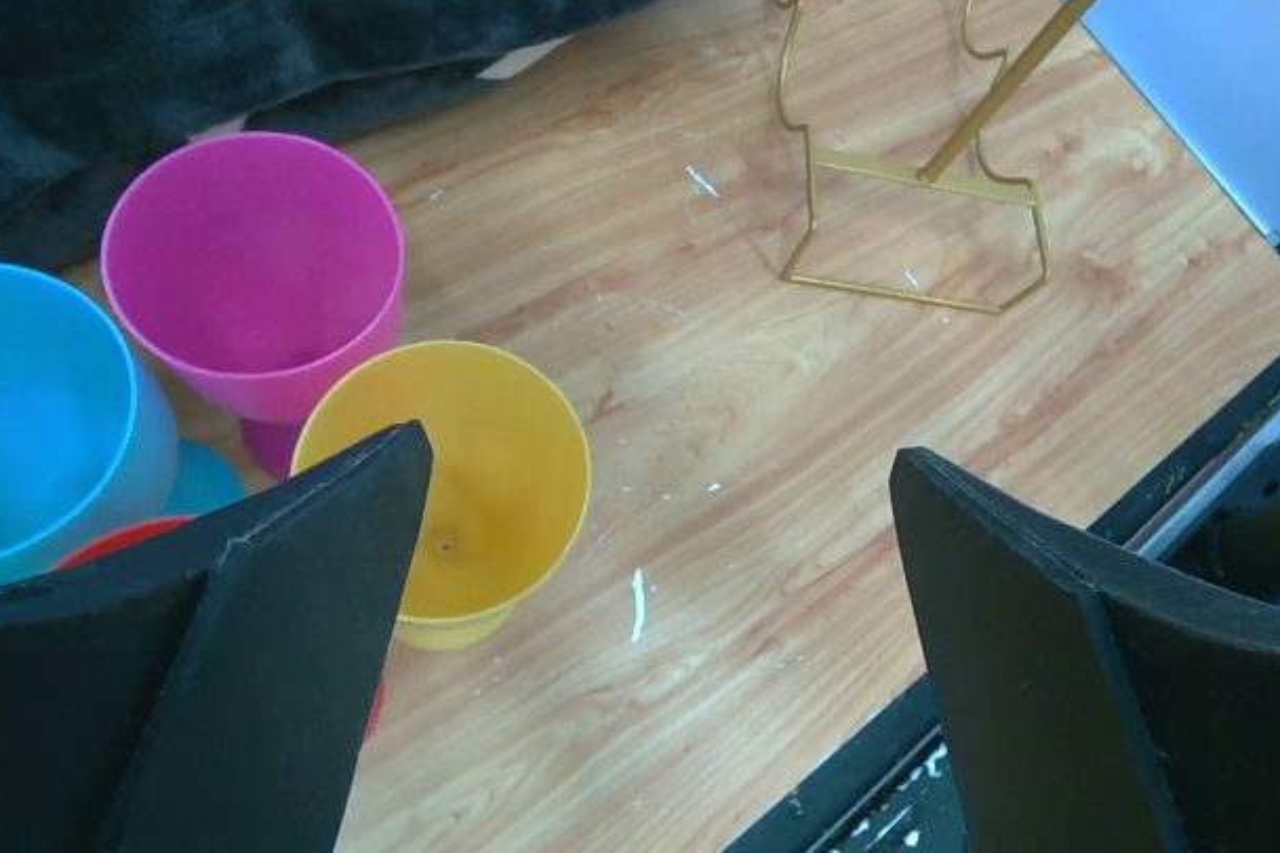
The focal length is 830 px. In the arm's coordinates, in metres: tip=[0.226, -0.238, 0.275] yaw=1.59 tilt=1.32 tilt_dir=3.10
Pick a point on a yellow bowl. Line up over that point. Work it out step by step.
Yellow bowl: pixel (510, 485)
Spot straight below the gripper: (528, 628)
Gap right in the picture ≈ -0.018 m
Gap up in the picture ≈ 0.041 m
Picture right, in the arm's axes = (cos(yaw), sin(yaw)) = (cos(1.59), sin(1.59)) = (-0.019, 1.000)
Picture up, in the arm's axes = (-sin(yaw), cos(yaw)) = (-1.000, -0.019)
Move = gap right × picture right + gap up × picture up = -0.018 × (-0.019, 1.000) + 0.041 × (-1.000, -0.019) = (-0.041, -0.019) m
Target = tip + move = (0.226, -0.238) + (-0.041, -0.019) = (0.185, -0.257) m
Length of the move = √((-0.041)² + (-0.019)²) = 0.045 m
Already lined up (within 0.02 m)? 0.045 ≥ 0.02, so no
